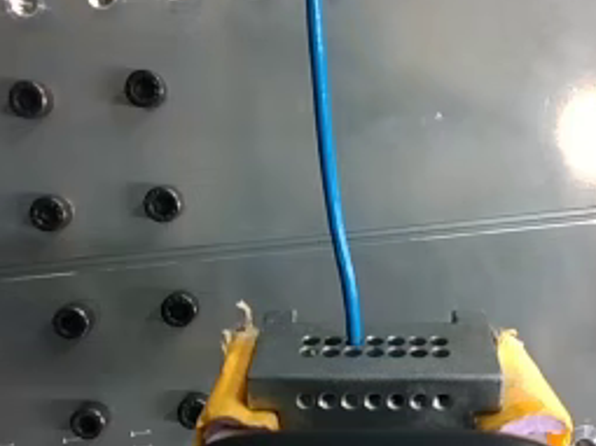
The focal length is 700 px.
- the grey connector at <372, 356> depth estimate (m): 0.116
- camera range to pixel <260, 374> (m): 0.111
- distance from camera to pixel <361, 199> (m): 0.194
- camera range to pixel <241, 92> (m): 0.192
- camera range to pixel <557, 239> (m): 0.192
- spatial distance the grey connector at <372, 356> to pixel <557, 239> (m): 0.098
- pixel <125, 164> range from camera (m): 0.197
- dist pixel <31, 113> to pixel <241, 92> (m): 0.055
